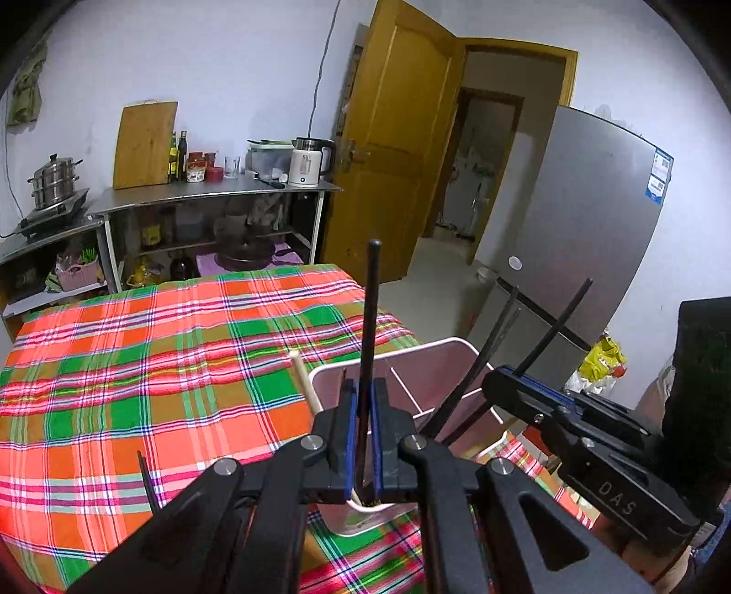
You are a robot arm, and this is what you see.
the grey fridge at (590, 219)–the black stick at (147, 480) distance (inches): 47.1
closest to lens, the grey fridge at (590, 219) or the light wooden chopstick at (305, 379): light wooden chopstick
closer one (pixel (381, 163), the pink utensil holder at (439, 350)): pink utensil holder at (439, 350)
